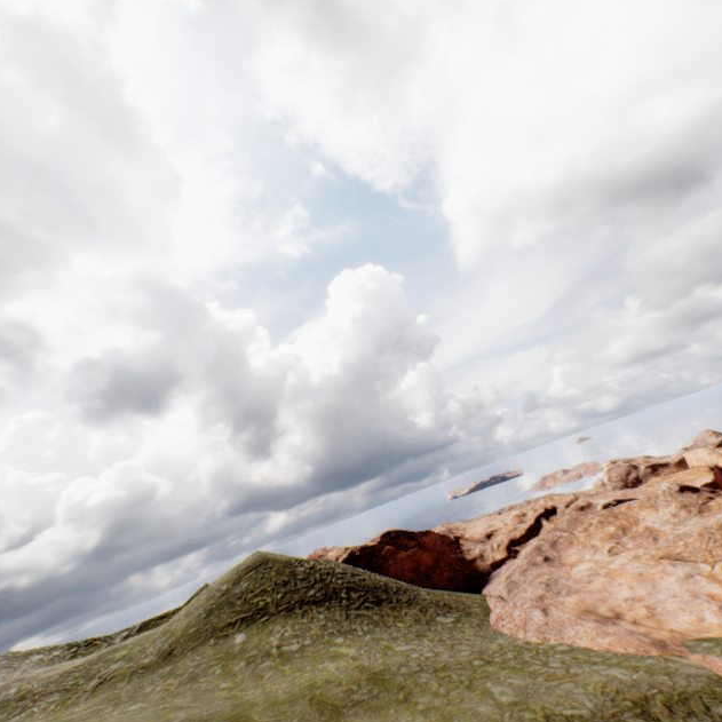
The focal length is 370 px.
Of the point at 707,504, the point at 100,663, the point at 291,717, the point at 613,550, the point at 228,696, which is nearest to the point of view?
the point at 291,717

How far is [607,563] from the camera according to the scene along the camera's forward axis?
30.2 metres

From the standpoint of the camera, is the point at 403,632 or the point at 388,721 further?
the point at 403,632

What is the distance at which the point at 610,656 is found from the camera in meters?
17.7

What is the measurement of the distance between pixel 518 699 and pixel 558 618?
11264 millimetres

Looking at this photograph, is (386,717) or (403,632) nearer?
(386,717)

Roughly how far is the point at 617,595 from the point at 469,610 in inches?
449

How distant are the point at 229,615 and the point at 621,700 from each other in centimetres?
2592

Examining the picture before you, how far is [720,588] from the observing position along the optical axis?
22.1m

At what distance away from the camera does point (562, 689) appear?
1443 cm

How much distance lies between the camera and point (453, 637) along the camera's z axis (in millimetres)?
24314

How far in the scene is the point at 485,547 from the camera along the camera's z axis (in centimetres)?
5502

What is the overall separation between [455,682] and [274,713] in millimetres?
8193

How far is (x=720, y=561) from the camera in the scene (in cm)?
2516

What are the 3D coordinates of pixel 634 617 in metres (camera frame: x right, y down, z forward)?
(16.91, 15.98, 22.45)

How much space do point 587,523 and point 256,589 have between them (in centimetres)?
3825

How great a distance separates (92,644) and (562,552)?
183 feet

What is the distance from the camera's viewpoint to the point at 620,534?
3880 cm

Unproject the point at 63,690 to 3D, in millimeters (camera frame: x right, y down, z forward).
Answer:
(-19692, 21948, 24038)

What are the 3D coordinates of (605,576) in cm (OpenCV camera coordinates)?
(1894, 1680, 2813)

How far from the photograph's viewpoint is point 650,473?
72557mm

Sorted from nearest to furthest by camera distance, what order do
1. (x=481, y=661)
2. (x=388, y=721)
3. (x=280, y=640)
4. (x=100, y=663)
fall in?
(x=388, y=721) → (x=481, y=661) → (x=280, y=640) → (x=100, y=663)

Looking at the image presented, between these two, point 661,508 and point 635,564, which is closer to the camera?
point 635,564
